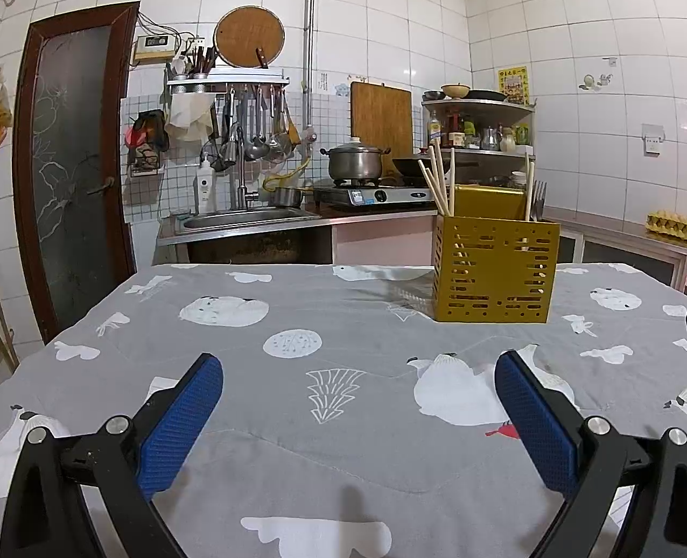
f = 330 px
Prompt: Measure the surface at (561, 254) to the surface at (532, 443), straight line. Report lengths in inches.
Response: 59.8 in

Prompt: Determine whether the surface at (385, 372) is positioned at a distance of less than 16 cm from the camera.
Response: no

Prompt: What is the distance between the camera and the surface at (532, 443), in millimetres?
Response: 76 mm

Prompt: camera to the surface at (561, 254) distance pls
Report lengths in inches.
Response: 50.0 in

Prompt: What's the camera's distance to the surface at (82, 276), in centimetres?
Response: 126.1 cm

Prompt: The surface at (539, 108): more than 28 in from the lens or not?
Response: yes

